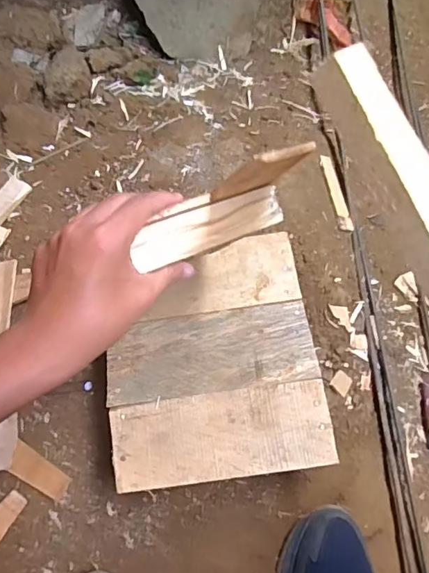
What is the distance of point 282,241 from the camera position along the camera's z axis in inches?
24.32

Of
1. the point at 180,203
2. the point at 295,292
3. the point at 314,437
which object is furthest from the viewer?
the point at 295,292

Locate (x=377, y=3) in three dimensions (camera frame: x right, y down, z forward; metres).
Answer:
(0.336, -0.583, 1.030)

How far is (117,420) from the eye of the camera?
54.1 centimetres

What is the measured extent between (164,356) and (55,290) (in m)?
0.241

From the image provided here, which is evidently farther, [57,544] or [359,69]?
[57,544]

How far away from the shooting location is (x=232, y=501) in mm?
589

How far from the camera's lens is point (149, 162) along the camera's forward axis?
0.759m

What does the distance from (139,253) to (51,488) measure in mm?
396

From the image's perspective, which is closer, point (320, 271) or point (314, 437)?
point (314, 437)

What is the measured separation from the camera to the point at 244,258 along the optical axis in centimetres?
60.7

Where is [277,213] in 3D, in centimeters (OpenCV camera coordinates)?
(5.3, -6.2, 42.4)

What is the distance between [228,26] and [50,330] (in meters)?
0.816

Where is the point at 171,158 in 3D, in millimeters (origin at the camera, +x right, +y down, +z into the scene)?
(-64, -194, 750)

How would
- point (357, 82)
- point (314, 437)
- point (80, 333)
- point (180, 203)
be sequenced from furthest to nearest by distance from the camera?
point (314, 437), point (180, 203), point (80, 333), point (357, 82)

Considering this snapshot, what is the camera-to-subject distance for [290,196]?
2.477 feet

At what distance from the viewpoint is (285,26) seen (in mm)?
993

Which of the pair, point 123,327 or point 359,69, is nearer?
point 359,69

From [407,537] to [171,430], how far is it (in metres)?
0.326

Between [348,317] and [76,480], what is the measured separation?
417 mm

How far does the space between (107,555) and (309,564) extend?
23.5cm

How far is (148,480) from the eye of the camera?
51.9cm

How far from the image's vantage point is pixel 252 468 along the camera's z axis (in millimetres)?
526
